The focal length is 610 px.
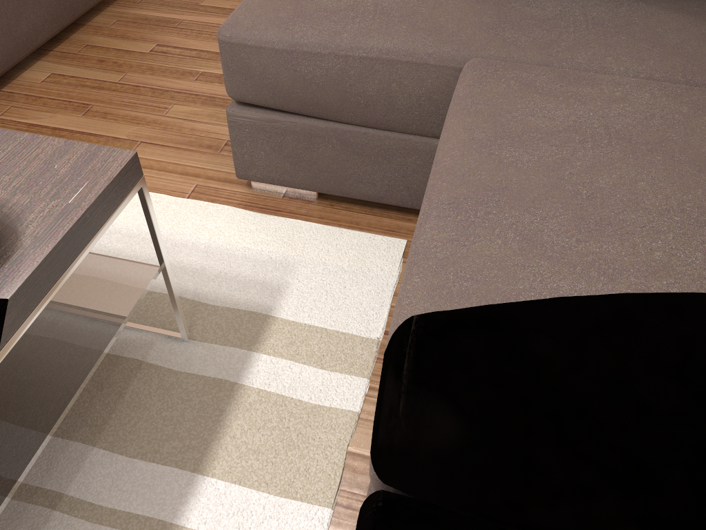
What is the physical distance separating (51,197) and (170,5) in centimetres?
224

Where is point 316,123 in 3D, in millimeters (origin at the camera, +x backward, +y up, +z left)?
(-1677, 387, 99)

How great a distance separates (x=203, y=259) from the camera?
1.71m

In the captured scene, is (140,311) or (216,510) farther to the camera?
(140,311)

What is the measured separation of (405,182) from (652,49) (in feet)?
2.25

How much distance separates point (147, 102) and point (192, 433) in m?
1.44

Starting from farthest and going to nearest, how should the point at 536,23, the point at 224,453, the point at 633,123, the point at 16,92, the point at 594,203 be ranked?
1. the point at 16,92
2. the point at 536,23
3. the point at 224,453
4. the point at 633,123
5. the point at 594,203

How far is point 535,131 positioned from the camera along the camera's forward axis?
1164 mm

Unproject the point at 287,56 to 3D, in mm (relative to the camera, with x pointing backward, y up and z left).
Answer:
(-1546, 526, 165)

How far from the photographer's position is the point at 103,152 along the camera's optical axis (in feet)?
3.67

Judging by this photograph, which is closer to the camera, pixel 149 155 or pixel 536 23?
pixel 536 23

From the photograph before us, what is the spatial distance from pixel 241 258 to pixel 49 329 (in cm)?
61

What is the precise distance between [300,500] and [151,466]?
0.32 m

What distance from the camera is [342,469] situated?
4.20 ft

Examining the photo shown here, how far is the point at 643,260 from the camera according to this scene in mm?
908

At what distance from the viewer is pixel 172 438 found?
1324mm

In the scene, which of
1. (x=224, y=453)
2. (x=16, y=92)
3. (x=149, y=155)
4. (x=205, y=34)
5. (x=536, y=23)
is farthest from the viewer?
(x=205, y=34)

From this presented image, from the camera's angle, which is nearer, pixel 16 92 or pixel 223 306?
pixel 223 306

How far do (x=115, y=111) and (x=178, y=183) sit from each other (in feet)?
1.74

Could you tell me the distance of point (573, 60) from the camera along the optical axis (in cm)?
141

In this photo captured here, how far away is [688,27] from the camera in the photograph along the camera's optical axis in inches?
58.1

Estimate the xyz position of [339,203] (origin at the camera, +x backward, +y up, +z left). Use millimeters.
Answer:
(-1898, 192, 42)

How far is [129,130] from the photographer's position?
2167mm
